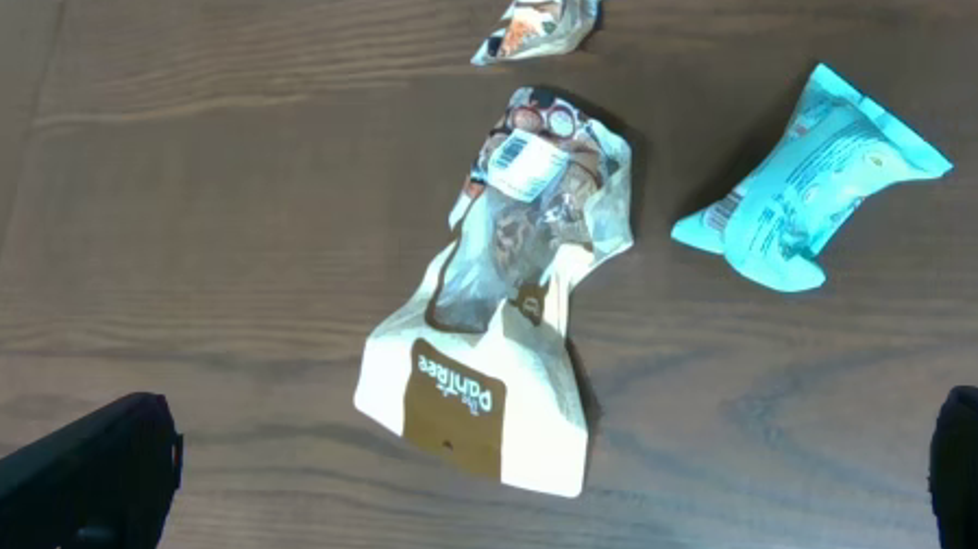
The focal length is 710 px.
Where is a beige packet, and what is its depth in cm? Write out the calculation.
Pixel: (469, 382)
Endpoints: (462, 467), (539, 89)
Span in the image = sqrt((539 - 462)^2 + (467 - 89)^2) = 386 px
True span ≈ 22.3 cm
Depth = focal length * true span / span in the image = 710 * 22.3 / 386 = 41.0 cm
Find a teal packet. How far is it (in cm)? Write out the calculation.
Pixel: (850, 151)
Endpoints: (743, 274), (888, 111)
Span in the image = sqrt((888 - 743)^2 + (274 - 111)^2) = 218 px
True span ≈ 11.5 cm
Depth = focal length * true span / span in the image = 710 * 11.5 / 218 = 37.5 cm
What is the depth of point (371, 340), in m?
0.427
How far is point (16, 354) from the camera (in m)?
0.545
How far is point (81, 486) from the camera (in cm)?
7.6
